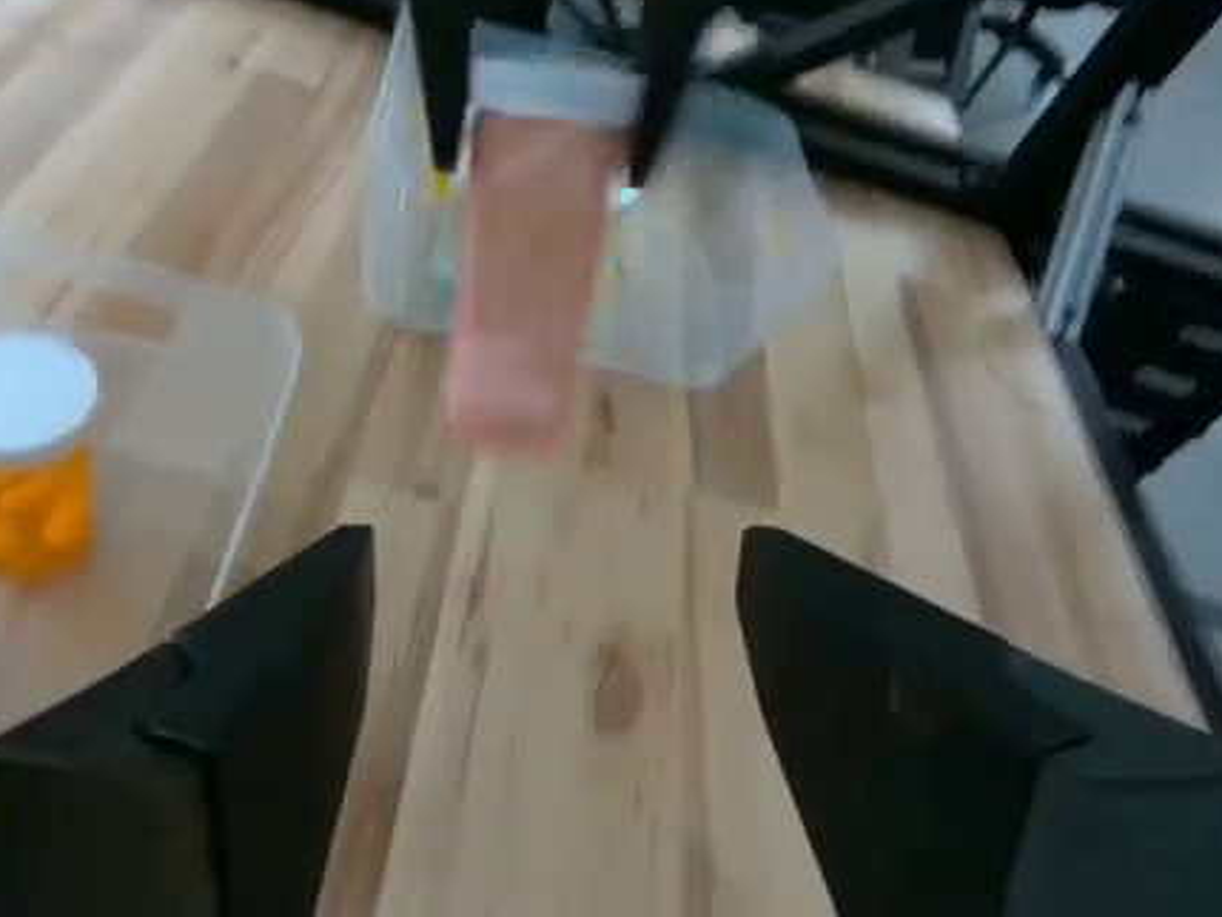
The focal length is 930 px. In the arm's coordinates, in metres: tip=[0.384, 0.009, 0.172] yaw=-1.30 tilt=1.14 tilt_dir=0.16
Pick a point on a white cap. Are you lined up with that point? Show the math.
White cap: at (15, 451)
Where the gripper would land if lowered straight down: below the image
Error right in the image ≈ -0.108 m
Error up in the image ≈ 0.095 m
Image right, in the arm's axes = (cos(yaw), sin(yaw)) = (cos(-1.30), sin(-1.30)) = (0.267, -0.964)
Image up, in the arm's axes = (-sin(yaw), cos(yaw)) = (0.964, 0.267)
Move = error right × image right + error up × image up = -0.108 × (0.267, -0.964) + 0.095 × (0.964, 0.267) = (0.063, 0.129) m
Goal = tip + move = (0.384, 0.009) + (0.063, 0.129) = (0.447, 0.138) m
Distance to move = √(0.063² + 0.129²) = 0.144 m
Lined up (within 0.02 m)? 0.144 ≥ 0.02, so no
